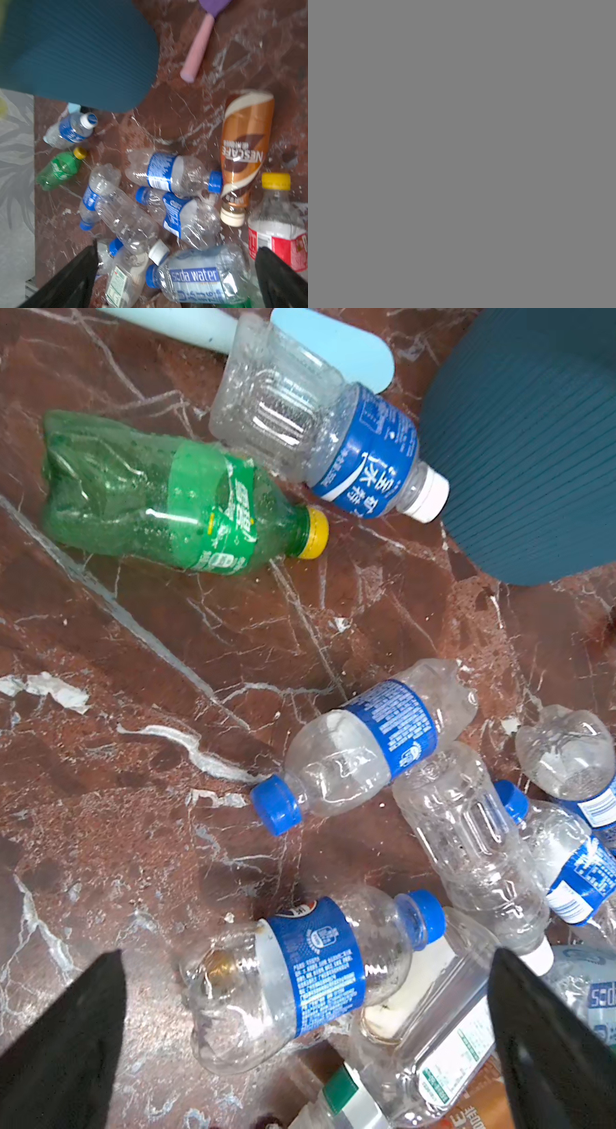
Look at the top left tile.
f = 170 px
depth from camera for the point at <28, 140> 75.5 cm.
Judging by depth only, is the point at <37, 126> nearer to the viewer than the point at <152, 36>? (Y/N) N.
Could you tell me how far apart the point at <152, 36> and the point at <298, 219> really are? 36.5 cm.
